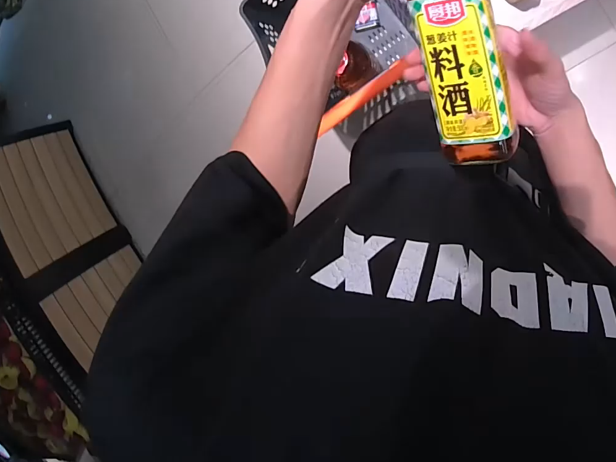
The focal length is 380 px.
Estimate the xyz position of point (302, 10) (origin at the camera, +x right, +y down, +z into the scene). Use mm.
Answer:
(-13, -172, 264)

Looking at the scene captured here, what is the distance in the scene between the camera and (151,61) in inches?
61.87

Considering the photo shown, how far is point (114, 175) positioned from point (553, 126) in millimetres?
1935

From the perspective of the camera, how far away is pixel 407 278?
211 mm

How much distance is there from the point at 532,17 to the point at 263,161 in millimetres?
632

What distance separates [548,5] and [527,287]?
0.677 metres

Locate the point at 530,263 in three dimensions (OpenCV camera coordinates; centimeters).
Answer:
(15.9, 2.6, 24.0)

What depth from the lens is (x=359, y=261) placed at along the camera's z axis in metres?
0.224

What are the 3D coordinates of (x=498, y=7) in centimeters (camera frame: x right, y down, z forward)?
(35.7, -44.8, 58.7)

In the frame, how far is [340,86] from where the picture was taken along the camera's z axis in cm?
108.9

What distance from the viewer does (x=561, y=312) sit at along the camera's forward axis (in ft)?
0.646

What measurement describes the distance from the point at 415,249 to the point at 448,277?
1.27 inches

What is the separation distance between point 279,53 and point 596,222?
34.5 centimetres

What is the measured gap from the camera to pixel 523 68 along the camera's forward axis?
26.4 cm

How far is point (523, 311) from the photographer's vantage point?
20.2 centimetres

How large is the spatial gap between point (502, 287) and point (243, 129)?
10.08 inches

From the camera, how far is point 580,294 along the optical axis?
0.212 meters

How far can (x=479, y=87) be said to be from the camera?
0.245 metres
